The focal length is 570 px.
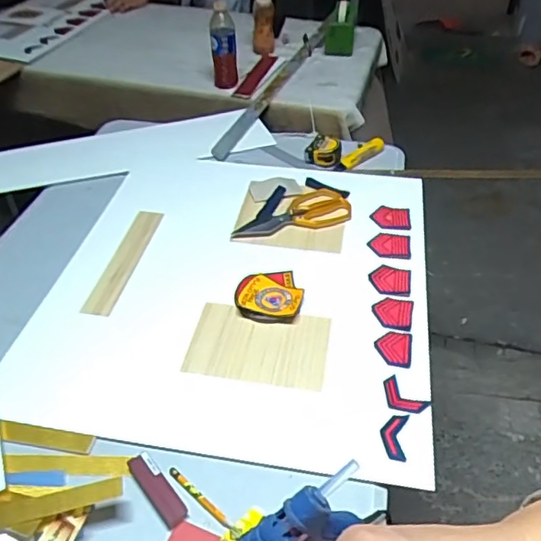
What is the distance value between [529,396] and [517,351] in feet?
0.54

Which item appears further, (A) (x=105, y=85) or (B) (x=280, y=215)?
(A) (x=105, y=85)

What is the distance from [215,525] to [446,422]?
1095 mm

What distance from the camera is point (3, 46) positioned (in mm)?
1668

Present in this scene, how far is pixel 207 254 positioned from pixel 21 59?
868 millimetres

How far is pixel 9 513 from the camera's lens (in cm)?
60.1

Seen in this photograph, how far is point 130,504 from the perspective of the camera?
25.29 inches

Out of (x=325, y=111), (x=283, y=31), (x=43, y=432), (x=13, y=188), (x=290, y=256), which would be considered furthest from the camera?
(x=283, y=31)

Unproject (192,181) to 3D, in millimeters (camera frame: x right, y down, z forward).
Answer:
(-165, -187, 1194)

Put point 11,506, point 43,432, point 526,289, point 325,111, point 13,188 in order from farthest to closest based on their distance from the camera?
1. point 526,289
2. point 325,111
3. point 13,188
4. point 43,432
5. point 11,506

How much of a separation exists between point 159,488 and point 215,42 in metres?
1.07

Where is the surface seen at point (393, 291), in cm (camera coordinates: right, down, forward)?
(19.4, 3.3, 89.2)

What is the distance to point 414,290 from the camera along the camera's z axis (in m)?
0.89

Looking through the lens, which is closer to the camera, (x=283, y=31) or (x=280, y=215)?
(x=280, y=215)

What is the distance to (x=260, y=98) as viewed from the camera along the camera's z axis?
54.39 inches

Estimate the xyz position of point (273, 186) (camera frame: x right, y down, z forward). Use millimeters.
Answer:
(5, -163, 1094)

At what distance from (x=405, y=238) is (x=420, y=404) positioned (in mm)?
346

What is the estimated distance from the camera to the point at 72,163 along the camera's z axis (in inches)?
46.69

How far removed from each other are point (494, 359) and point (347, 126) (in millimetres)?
857

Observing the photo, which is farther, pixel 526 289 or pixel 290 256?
pixel 526 289

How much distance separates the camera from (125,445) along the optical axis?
0.69 m

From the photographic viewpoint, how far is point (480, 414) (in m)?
1.58

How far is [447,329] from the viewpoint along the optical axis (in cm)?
182.8
